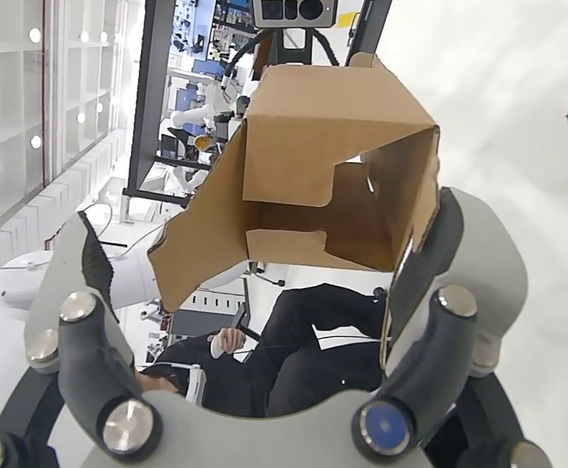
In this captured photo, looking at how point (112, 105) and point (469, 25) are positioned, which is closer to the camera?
point (469, 25)

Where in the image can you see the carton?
[324,122]

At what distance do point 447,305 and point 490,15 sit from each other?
424 millimetres

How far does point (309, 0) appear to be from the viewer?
0.704 feet

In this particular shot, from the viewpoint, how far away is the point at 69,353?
74 mm

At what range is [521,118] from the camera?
0.315m

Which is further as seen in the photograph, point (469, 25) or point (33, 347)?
point (469, 25)

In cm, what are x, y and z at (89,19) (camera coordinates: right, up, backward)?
(-312.0, 331.1, -477.6)

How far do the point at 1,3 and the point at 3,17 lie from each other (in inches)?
6.23

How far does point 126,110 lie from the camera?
18.224 ft

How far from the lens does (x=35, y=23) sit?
13.387 ft

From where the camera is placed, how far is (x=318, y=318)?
3.363 feet

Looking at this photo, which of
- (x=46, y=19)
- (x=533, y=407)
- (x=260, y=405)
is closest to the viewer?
(x=533, y=407)

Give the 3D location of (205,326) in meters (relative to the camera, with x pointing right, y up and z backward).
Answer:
(-0.492, -0.573, -2.171)

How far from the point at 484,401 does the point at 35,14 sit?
19.723 ft

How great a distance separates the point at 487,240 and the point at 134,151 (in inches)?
37.38

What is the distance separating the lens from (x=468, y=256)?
0.274 feet

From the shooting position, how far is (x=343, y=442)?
61 millimetres
